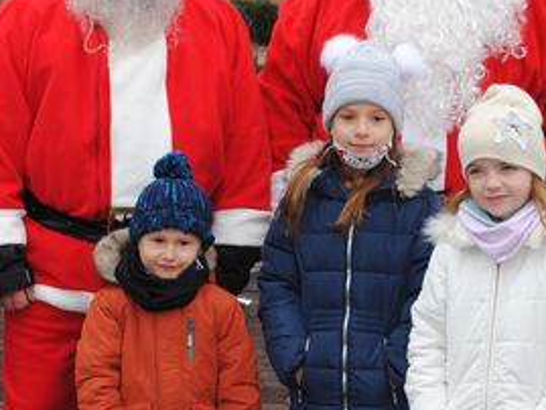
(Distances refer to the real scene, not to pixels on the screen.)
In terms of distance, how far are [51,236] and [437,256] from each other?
1058 millimetres

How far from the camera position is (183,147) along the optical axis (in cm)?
404

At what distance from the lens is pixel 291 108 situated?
4429 millimetres

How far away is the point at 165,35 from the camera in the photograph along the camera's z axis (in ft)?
13.4

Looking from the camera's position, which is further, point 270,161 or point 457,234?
point 270,161

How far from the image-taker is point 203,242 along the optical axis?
386 centimetres

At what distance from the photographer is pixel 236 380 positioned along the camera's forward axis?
3840mm

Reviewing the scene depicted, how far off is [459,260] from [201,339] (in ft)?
2.23

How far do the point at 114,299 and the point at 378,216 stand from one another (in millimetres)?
699

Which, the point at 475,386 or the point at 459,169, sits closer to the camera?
the point at 475,386

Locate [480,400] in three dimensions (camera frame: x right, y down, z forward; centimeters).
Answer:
(48, 46, 357)

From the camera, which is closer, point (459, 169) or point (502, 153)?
point (502, 153)

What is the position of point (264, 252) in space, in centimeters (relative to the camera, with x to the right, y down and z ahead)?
(-2, 12, 397)

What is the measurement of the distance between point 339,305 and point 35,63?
40.6 inches

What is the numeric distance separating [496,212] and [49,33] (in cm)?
128

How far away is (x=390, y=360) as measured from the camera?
375cm

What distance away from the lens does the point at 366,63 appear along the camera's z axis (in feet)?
12.7

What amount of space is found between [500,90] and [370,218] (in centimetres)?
45

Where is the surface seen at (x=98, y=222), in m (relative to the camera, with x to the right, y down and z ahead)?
(-0.47, 0.05, 4.05)

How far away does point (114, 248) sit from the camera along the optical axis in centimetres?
384

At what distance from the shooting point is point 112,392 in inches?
149
